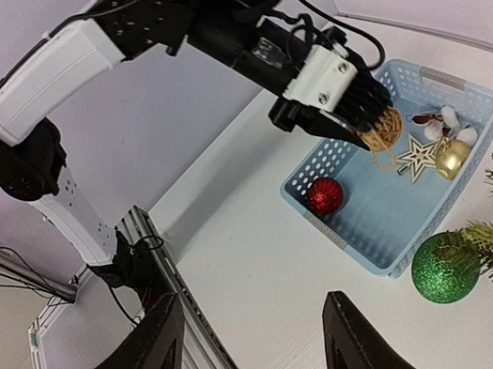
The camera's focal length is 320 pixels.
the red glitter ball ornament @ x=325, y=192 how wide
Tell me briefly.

About 5.5 centimetres, judging by the image.

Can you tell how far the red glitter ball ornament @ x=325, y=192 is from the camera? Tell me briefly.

46.2 centimetres, roughly.

